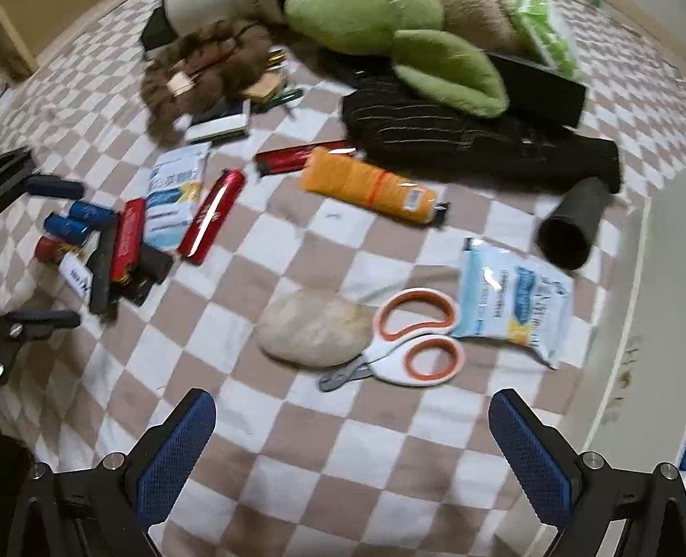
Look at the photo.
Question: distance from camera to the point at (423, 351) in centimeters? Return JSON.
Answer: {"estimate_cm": 19.5}

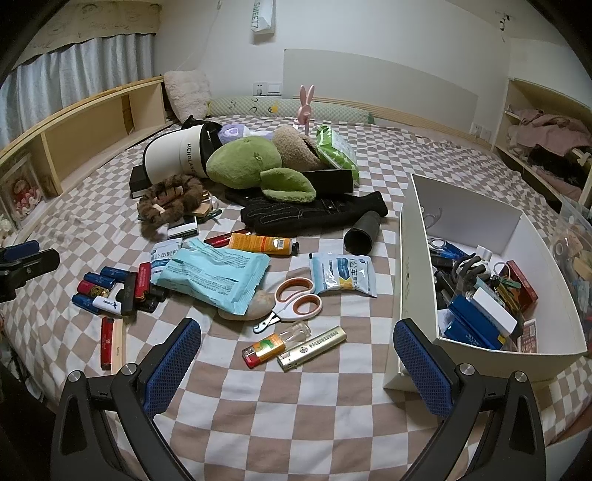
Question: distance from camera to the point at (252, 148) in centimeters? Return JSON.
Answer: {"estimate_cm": 42.0}

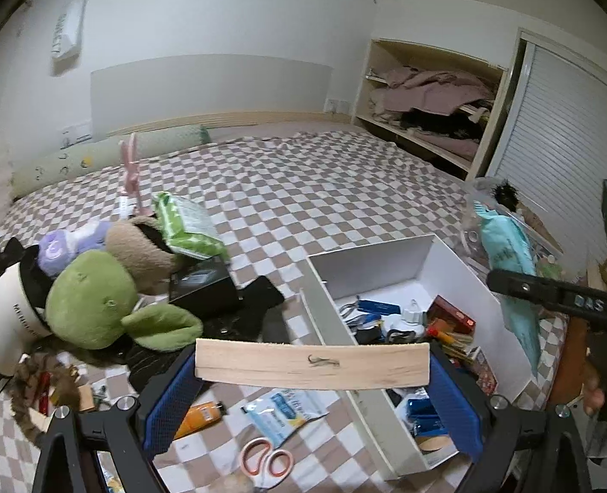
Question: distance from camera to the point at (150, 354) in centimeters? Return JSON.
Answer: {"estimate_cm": 30.1}

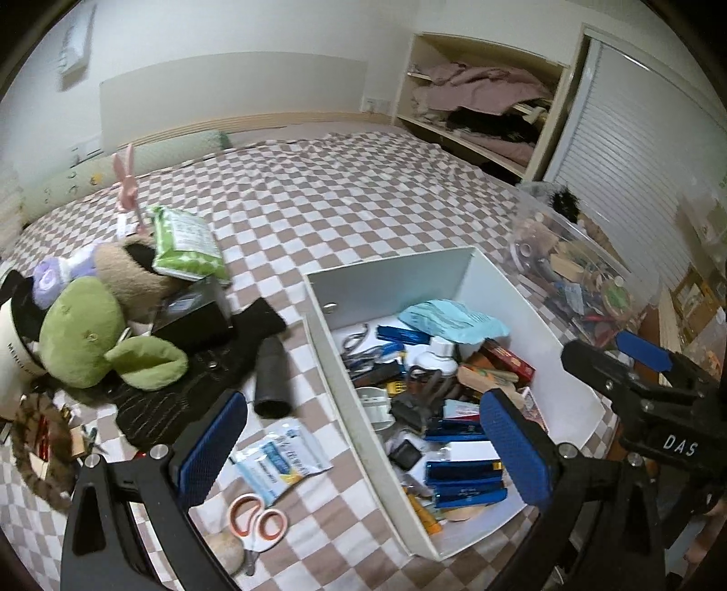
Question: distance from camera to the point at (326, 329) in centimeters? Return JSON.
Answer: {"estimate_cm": 25.7}

